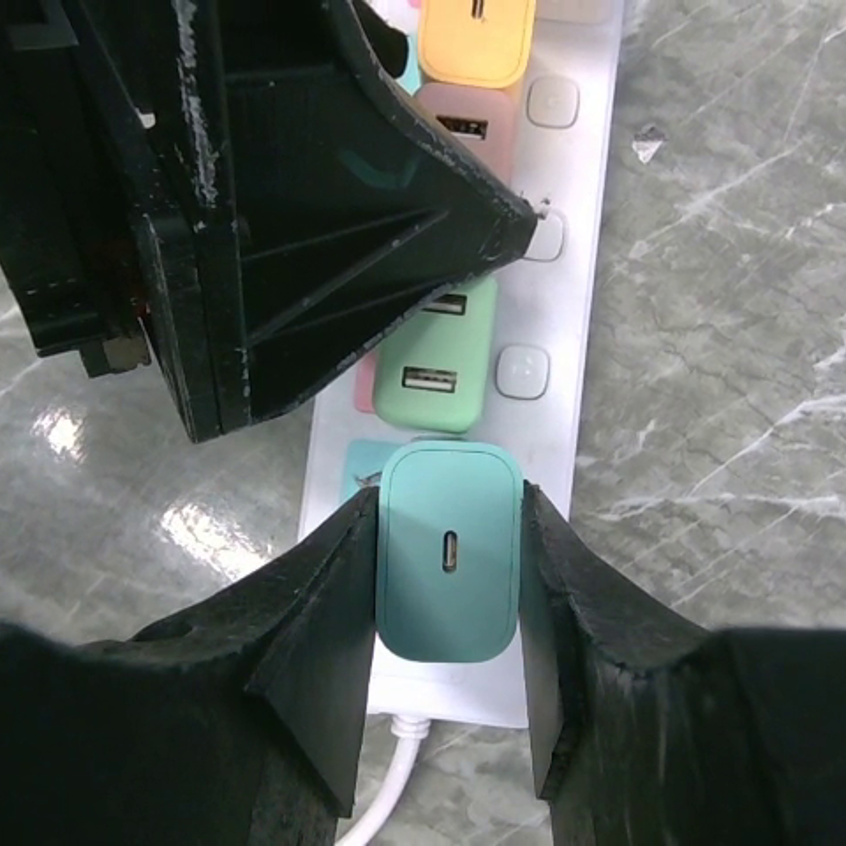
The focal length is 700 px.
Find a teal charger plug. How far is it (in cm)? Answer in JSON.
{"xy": [450, 527], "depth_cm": 13.7}
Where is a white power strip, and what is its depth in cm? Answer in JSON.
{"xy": [559, 163], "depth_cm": 20.8}
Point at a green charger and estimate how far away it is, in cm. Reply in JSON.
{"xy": [430, 378], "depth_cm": 15.7}
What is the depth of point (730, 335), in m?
0.236
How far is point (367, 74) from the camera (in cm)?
9.1
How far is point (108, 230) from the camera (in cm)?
11.1
